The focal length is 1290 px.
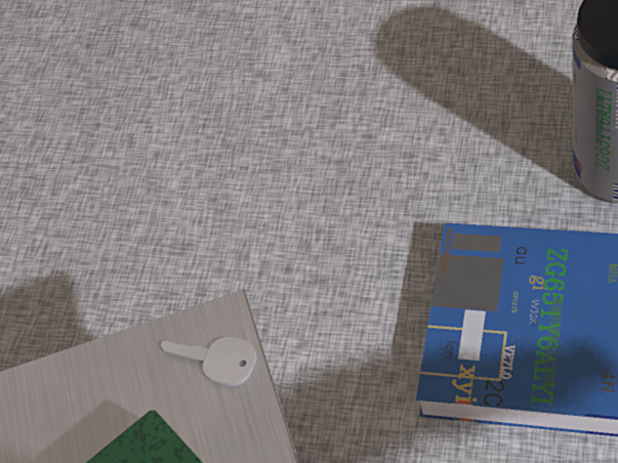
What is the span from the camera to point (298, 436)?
32.30 inches

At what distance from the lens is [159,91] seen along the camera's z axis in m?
1.011

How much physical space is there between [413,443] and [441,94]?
283 millimetres

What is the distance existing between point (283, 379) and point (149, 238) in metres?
0.160

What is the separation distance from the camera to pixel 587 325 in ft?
2.637

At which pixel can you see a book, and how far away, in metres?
(590, 334), 0.800 metres

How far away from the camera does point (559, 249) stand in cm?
83.9

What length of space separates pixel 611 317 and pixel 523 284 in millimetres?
59

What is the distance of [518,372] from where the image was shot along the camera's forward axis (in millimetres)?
794

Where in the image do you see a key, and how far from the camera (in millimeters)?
[219,359], 674 millimeters

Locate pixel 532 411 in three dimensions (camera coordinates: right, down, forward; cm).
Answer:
(13.4, 10.8, 77.8)

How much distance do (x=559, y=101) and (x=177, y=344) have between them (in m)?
0.389

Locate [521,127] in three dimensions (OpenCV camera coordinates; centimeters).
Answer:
(15.3, -7.5, 93.1)

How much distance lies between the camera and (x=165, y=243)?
36.45 inches

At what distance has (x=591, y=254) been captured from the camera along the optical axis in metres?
0.832

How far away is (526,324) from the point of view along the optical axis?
812 millimetres
